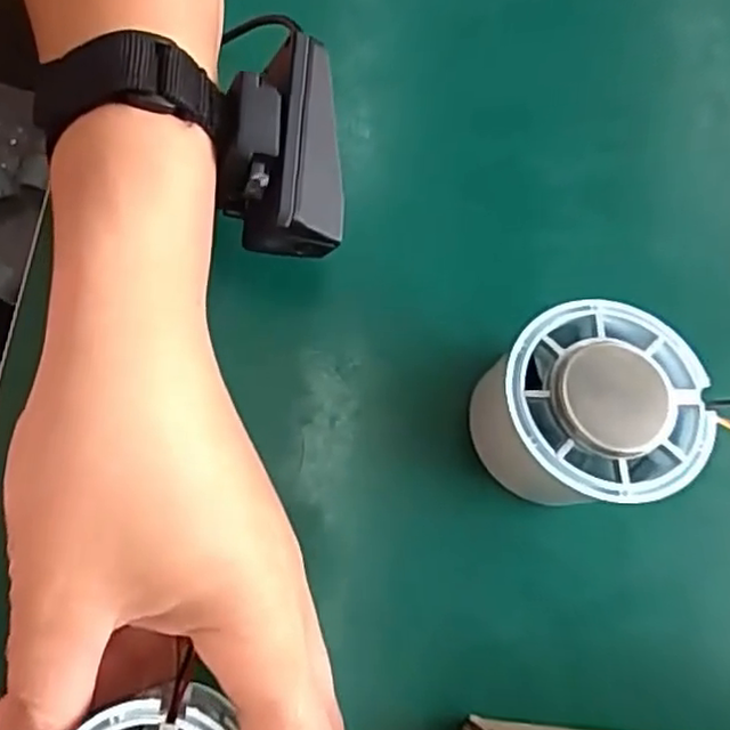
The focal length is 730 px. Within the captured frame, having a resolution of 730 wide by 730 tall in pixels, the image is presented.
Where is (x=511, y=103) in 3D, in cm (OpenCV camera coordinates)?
(5.9, -10.9, 29.9)

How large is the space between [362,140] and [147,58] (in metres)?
0.110

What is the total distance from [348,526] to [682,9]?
0.845ft

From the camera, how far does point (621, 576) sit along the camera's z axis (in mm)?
257

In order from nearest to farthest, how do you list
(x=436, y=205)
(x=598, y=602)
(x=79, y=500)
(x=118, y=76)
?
(x=79, y=500) < (x=118, y=76) < (x=598, y=602) < (x=436, y=205)

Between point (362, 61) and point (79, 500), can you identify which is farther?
point (362, 61)

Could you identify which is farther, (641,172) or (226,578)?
(641,172)

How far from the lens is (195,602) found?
0.577 feet

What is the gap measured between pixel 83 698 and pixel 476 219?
20.5cm

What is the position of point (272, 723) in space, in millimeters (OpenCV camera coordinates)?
(-23, 80, 182)

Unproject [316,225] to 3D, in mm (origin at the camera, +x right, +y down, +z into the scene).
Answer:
(-16, -45, 226)

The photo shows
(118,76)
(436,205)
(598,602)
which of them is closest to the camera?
(118,76)

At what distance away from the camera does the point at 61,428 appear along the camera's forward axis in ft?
0.553

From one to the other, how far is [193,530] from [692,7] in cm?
30.1

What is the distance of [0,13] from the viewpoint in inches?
37.07

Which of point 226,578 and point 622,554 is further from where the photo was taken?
point 622,554

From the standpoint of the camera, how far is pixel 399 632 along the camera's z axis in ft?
0.819

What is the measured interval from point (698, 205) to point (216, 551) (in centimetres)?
23.1

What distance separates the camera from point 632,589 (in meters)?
0.257

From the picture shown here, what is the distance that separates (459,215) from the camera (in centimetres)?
28.7

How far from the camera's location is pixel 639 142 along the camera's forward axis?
301 mm

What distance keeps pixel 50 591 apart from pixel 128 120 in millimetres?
123

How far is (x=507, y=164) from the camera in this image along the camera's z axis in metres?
0.292
